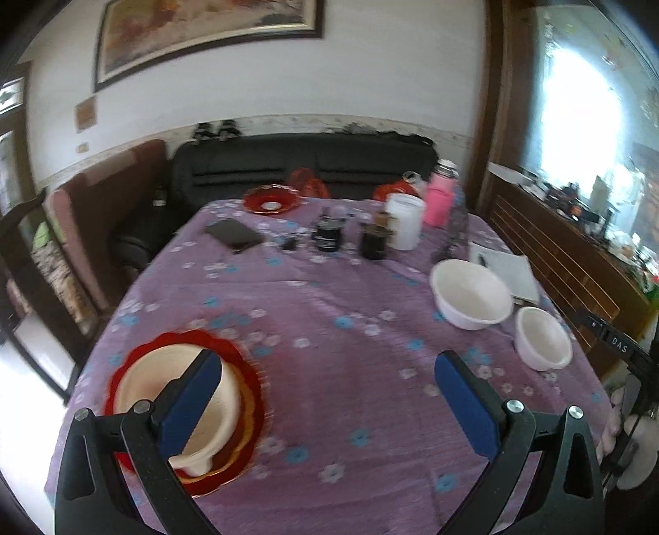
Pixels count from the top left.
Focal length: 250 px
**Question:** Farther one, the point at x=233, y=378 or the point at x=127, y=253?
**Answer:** The point at x=127, y=253.

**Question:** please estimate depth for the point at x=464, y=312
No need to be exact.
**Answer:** 39 centimeters.

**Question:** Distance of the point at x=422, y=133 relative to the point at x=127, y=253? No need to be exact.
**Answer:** 204 centimeters.

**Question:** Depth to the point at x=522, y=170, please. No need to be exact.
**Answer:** 113 centimeters.

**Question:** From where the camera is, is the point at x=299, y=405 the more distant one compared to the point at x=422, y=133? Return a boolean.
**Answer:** False

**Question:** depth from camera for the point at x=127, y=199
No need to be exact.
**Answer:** 109 centimeters.

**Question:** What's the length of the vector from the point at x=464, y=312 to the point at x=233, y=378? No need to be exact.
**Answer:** 37 centimeters.

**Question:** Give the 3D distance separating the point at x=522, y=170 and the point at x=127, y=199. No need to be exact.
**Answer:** 239 centimeters.

